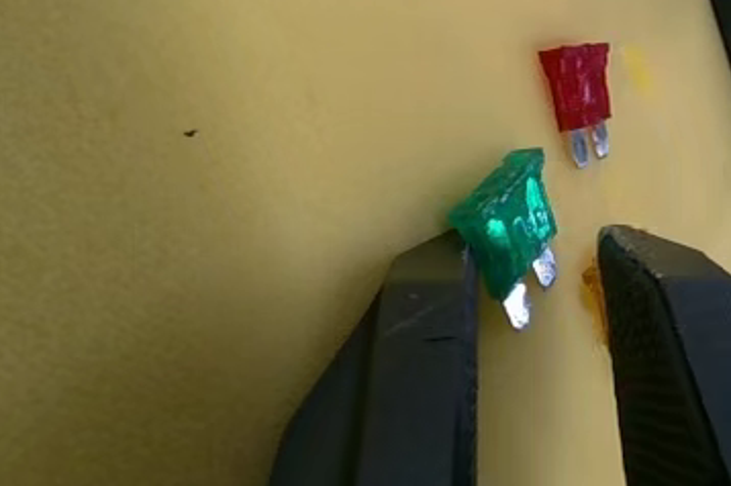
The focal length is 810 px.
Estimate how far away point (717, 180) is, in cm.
20.0
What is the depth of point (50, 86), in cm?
6.6
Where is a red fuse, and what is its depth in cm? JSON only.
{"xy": [576, 86], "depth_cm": 13.3}
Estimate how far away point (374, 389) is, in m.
0.071
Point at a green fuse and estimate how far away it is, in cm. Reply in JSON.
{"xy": [503, 223], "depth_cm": 10.0}
